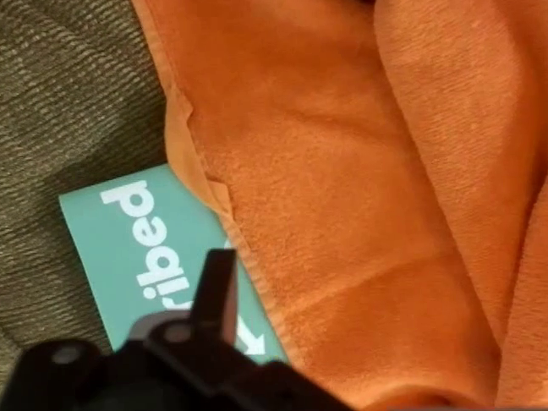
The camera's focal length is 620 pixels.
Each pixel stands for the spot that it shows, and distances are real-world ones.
Can you measure the spot at (57, 300) to the spot at (396, 311)? Around 0.190m, point to point.
In three-dimensional space, how far apart are the spot at (174, 154) and the spot at (442, 259)? Best guess: 0.152m.
Depth reading at the spot at (62, 265)? Roughly 0.351m.
Tell me the distance from the viewpoint to the spot at (262, 31). 0.336m or so.
Which object, the spot at (484, 85) or the spot at (57, 300), has more distance to the camera? The spot at (57, 300) lies farther out.
